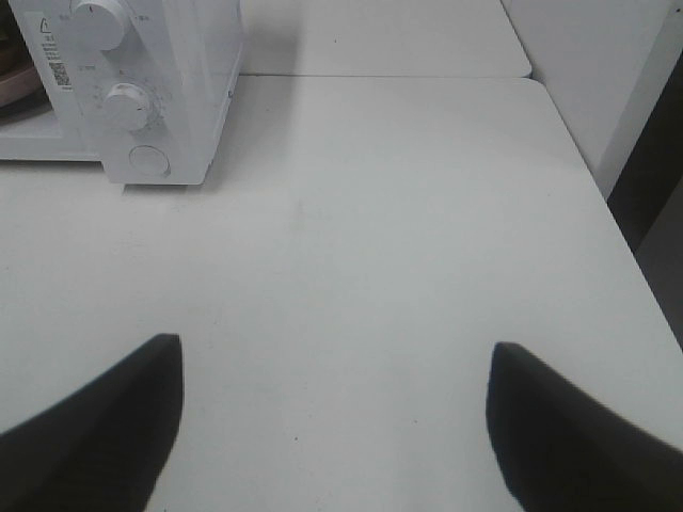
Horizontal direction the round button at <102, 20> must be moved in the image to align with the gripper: right.
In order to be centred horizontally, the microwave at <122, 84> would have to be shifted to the right.
